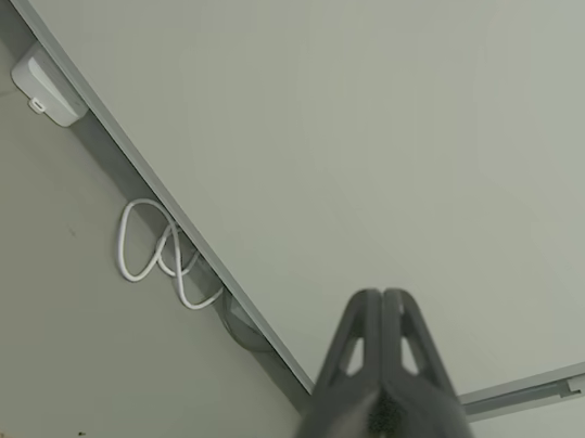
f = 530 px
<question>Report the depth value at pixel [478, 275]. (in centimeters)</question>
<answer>75.0 cm</answer>
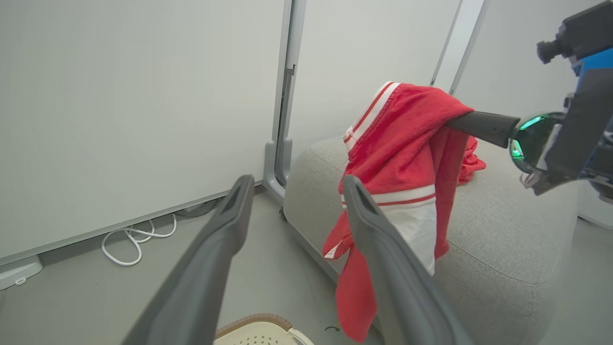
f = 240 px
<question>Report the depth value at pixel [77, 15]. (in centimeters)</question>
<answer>40.3 cm</answer>
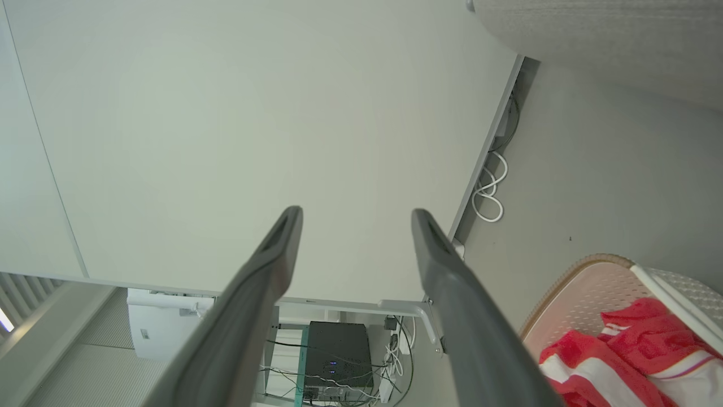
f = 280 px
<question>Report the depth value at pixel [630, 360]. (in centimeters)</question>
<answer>31.4 cm</answer>
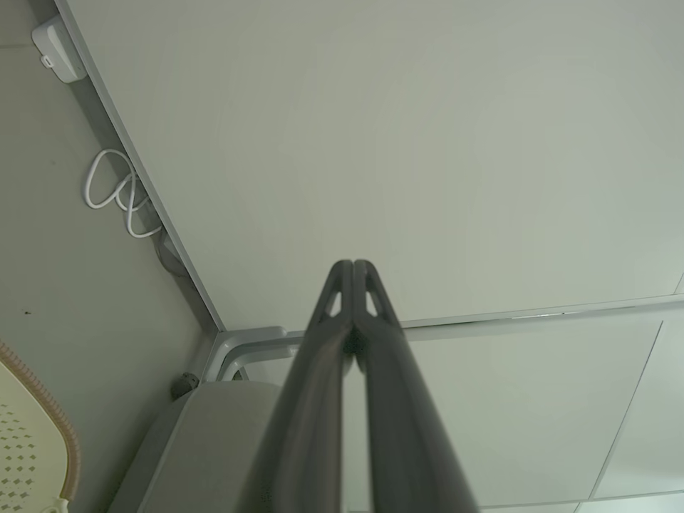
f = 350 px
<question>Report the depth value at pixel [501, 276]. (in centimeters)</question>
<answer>81.1 cm</answer>
